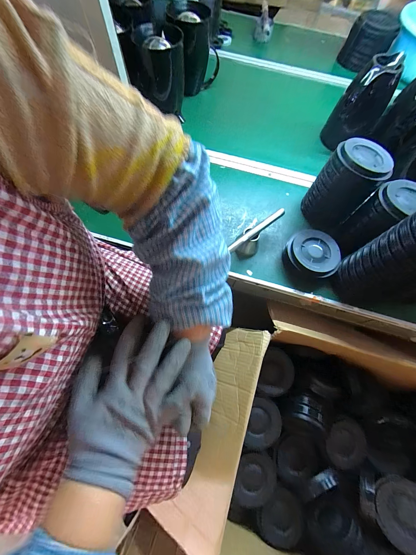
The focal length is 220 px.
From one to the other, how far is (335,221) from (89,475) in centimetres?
66.8

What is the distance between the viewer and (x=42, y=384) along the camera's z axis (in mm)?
191

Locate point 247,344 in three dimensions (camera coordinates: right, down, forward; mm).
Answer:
(94, 160, 523)

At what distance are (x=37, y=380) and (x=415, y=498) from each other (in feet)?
2.490

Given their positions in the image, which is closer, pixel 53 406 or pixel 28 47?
pixel 28 47

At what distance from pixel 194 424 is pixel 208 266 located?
0.695 ft

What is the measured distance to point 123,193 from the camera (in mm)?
193

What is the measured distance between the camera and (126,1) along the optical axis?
59.9 cm

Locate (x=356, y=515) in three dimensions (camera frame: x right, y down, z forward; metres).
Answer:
(0.337, 0.540, 0.496)

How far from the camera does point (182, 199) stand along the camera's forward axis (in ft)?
0.702

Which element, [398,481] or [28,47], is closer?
[28,47]

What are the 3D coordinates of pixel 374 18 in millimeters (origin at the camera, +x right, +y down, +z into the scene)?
(609, -943, 796)

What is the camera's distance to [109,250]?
42.3 centimetres

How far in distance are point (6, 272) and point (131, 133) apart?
142 millimetres

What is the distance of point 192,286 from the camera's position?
241mm

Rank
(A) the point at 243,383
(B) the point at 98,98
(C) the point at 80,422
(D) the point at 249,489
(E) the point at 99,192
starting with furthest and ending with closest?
1. (D) the point at 249,489
2. (A) the point at 243,383
3. (C) the point at 80,422
4. (E) the point at 99,192
5. (B) the point at 98,98

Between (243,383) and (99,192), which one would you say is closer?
(99,192)

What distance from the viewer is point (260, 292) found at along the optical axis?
64.1cm

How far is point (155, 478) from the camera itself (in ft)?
0.955

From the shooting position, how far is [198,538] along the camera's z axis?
1.241ft

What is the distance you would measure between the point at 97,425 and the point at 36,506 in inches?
7.27

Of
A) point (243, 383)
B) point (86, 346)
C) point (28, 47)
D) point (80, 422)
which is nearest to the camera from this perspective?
point (28, 47)

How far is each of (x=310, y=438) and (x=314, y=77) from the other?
1.225m
